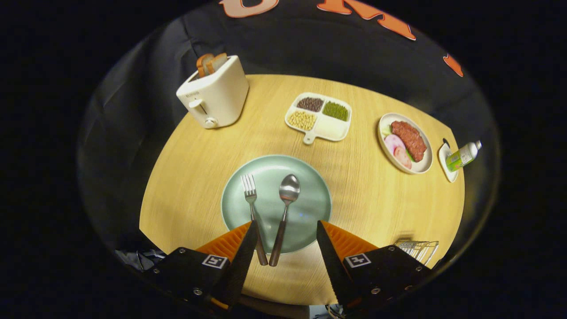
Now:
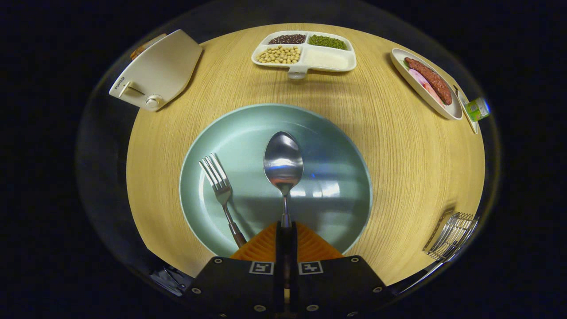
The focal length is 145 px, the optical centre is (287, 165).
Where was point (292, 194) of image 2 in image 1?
[289, 207]
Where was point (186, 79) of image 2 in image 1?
[237, 115]
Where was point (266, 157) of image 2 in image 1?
[281, 185]
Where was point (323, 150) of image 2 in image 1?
[310, 186]
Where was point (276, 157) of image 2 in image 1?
[286, 185]
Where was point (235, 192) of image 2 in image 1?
[257, 198]
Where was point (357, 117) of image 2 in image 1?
[335, 171]
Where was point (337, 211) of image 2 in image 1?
[310, 219]
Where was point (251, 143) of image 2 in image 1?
[274, 174]
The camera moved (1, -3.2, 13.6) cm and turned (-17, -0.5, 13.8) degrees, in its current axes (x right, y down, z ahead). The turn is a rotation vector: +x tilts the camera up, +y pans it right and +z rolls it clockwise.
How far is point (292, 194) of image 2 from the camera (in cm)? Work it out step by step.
Same point in image 1: (289, 207)
Lens distortion: too large to triangulate
Depth ~ 15.1 cm
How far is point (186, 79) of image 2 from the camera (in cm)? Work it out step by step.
Same point in image 1: (237, 115)
Lens distortion: too large to triangulate
Depth ~ 17.3 cm
